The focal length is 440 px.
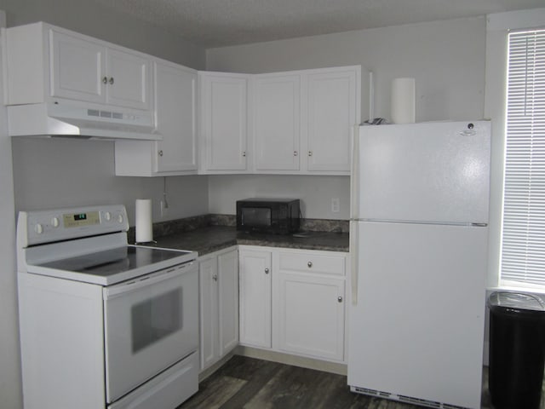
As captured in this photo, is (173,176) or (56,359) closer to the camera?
(56,359)

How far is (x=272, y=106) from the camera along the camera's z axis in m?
3.39

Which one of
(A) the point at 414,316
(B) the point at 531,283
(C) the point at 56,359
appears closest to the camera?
(C) the point at 56,359

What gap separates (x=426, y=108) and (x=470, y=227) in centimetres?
113

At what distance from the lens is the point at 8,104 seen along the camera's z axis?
86.4 inches

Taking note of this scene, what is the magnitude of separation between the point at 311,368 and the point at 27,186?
2188 mm

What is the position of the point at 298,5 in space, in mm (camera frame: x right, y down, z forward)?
(166, -1271, 2820)

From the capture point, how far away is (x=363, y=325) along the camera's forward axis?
8.90ft

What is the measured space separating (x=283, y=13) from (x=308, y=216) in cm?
156

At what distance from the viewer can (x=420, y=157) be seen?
253 centimetres

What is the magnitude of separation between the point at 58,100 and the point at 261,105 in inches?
63.7

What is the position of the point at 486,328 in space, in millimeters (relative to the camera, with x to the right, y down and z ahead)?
(1545, 894, 3184)

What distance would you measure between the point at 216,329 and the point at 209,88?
1.75 metres

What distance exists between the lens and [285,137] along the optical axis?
3.37 meters

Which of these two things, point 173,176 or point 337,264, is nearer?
point 337,264

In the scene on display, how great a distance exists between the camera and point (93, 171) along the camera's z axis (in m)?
2.75

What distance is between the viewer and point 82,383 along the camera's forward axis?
6.92 ft

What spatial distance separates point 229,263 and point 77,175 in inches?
45.0

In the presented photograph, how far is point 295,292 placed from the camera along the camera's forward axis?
307 centimetres

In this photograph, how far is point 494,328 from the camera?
2.66m

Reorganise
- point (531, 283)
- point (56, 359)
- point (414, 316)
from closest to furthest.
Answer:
point (56, 359), point (414, 316), point (531, 283)

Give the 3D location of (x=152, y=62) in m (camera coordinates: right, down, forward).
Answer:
(-0.76, -0.89, 2.77)

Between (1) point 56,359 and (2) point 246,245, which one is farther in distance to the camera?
(2) point 246,245
